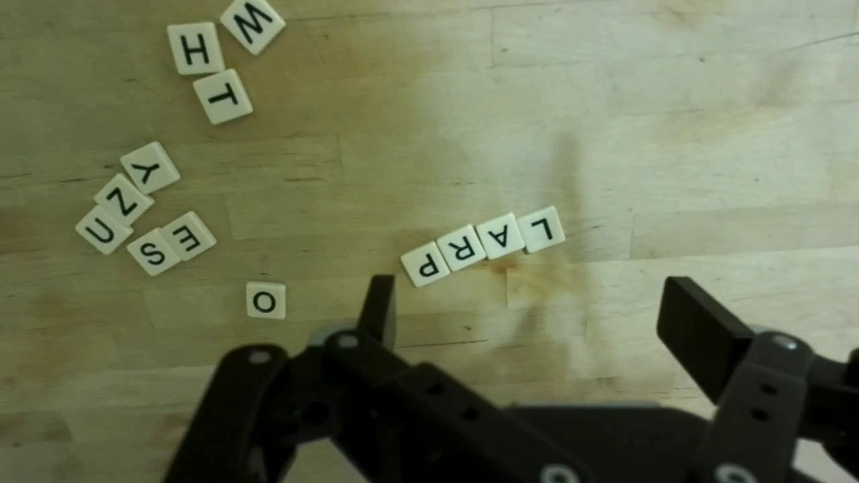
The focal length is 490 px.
A grasp on the tile at [219, 89] requires a jaw opening of about 19 millimetres.
The range from the camera to the tile at [219, 89] is 205 millimetres.
